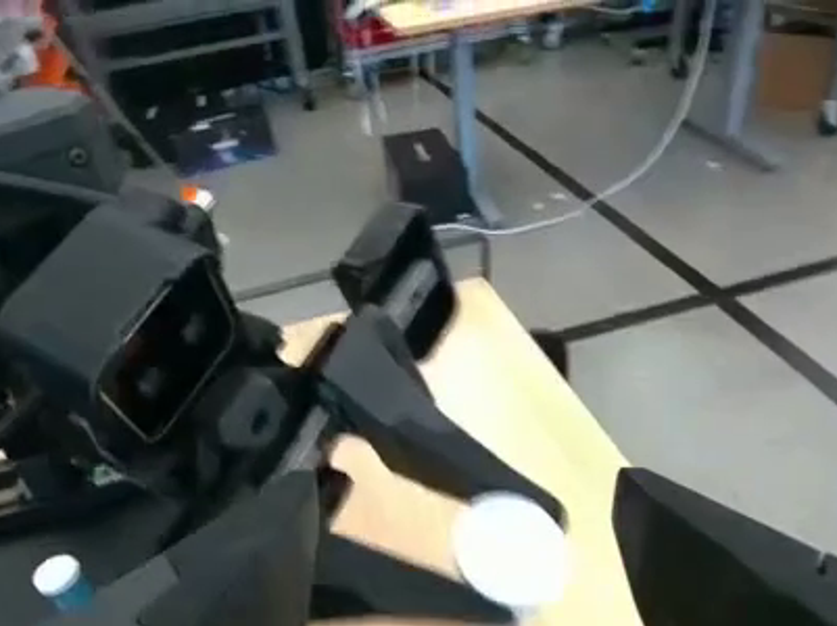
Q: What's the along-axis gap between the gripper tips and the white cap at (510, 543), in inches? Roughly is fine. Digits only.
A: 2
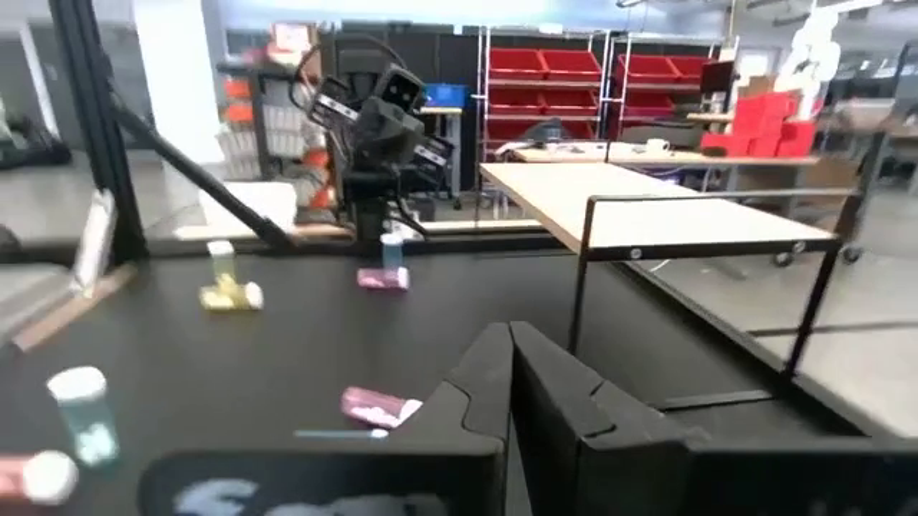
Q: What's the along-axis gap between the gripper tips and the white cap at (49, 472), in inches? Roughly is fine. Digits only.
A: 5
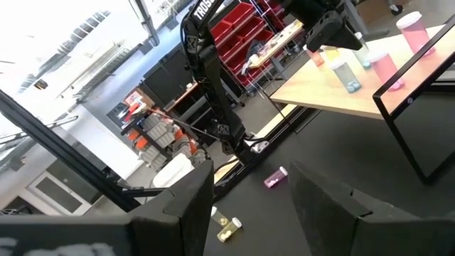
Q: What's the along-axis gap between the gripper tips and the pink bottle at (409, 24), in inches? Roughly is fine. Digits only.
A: 10
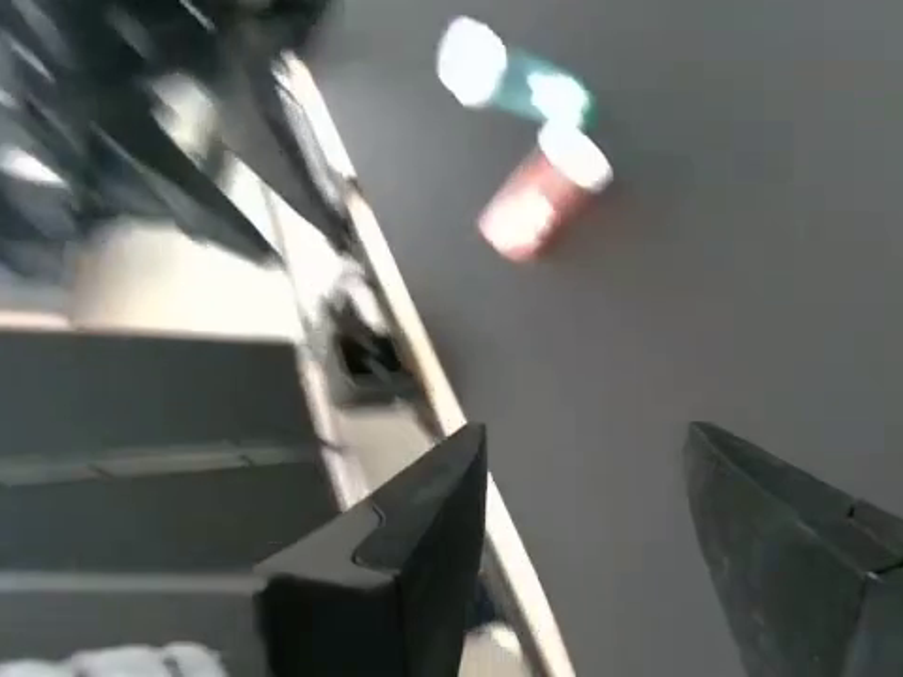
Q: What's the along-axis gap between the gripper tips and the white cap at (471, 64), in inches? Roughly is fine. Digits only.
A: 7
